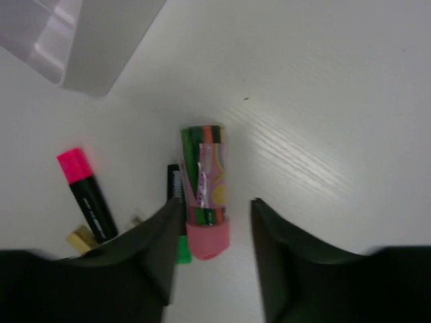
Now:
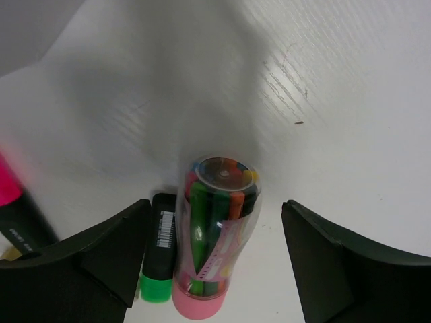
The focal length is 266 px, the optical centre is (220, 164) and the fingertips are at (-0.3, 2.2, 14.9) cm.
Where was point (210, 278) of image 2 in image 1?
[207, 203]
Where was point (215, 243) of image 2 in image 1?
[201, 163]
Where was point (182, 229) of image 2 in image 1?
[184, 178]
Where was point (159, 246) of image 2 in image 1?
[174, 197]
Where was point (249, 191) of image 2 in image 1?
[214, 126]
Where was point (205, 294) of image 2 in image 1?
[208, 222]
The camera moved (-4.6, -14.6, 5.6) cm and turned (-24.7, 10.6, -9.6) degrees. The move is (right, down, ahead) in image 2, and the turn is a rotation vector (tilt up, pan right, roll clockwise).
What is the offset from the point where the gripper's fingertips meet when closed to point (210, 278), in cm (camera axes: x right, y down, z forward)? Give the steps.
Match in image 1: (207, 203)
Lens distortion: small
Corrected for the turn = (207, 203) rotated by (24.7, -10.6, 9.6) degrees = (158, 78)
Shift in y = 78 - 278 = -200 px
Pixels from centre = 78 - 164 = -86 px
Depth = (focal length · move down - pixels from centre · move ahead) / shift = (266 · (-14.6) - (-86) · 5.6) / (-200) = (-3883.6 - (-481.6)) / (-200) = -3402 / (-200) = 17.0 cm
Right of the camera = (x - centre x) · depth / focal length = (210 - 220) · 17.0 / 266 = -0.6 cm
Down from the camera = (y - centre y) · depth / focal length = (278 - 164) · 17.0 / 266 = 7.3 cm
From the fingertips = (right, down, depth) - fingertips = (-0.6, 7.3, 17.0) - (-0.3, 2.2, 14.9) = (-0.3, 5.1, 2.1) cm
Between the fingers? no
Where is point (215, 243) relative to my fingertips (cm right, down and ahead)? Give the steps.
Match in image 1: (201, 163)
Lens distortion: small
Corrected for the turn = (201, 163) rotated by (24.7, -10.6, 9.6) degrees = (156, 30)
Shift in y = 30 - 243 = -213 px
Pixels from centre = 30 - 164 = -134 px
Depth = (focal length · move down - pixels from centre · move ahead) / shift = (266 · (-14.6) - (-134) · 5.6) / (-213) = (-3883.6 - (-750.4)) / (-213) = -3133.2 / (-213) = 14.7 cm
Right of the camera = (x - centre x) · depth / focal length = (215 - 220) · 14.7 / 266 = -0.3 cm
Down from the camera = (y - centre y) · depth / focal length = (243 - 164) · 14.7 / 266 = 4.4 cm
From the fingertips = (right, down, depth) - fingertips = (-0.3, 4.4, 14.7) - (-0.3, 2.2, 14.9) = (0.0, 2.2, -0.2) cm
Between the fingers? maybe
